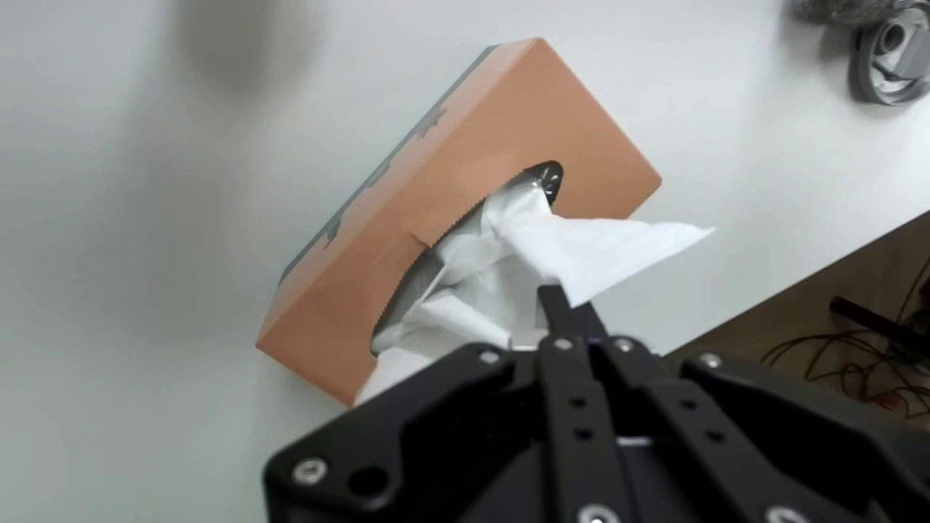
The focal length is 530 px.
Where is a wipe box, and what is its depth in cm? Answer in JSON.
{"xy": [518, 118], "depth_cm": 28.9}
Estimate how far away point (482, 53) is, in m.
0.388
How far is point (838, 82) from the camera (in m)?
0.452
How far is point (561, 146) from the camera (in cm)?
29.9
